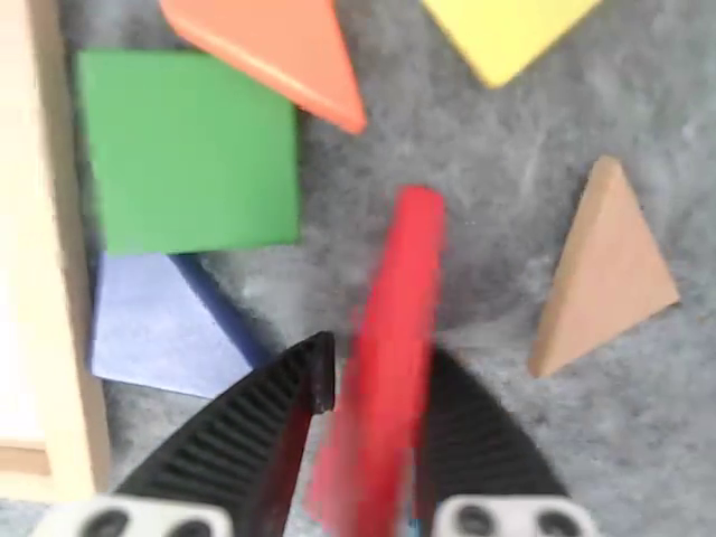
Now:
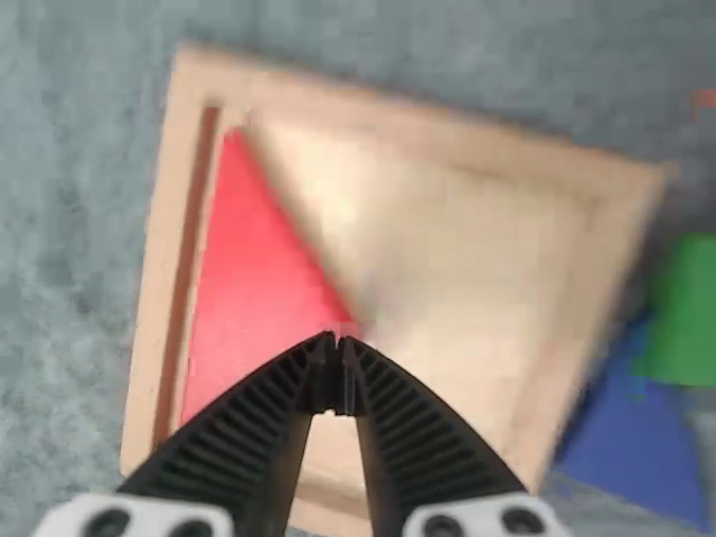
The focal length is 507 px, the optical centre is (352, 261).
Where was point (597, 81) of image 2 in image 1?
out of view
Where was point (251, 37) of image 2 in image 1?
out of view
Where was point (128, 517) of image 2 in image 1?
on the gripper
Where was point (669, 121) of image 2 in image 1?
out of view
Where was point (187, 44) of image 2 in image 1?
out of view
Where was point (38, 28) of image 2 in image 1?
out of view
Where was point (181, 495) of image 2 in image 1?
on the gripper
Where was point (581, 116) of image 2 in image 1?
out of view
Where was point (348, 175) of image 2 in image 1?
out of view
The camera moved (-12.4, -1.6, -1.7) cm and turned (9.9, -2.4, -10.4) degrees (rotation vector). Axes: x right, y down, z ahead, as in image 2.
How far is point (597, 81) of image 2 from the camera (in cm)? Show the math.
Same point in image 1: out of view, so can't triangulate
Depth by eye ≈ 13.1 cm
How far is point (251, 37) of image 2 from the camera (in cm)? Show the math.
Same point in image 1: out of view, so can't triangulate
Depth by eye ≈ 14.8 cm
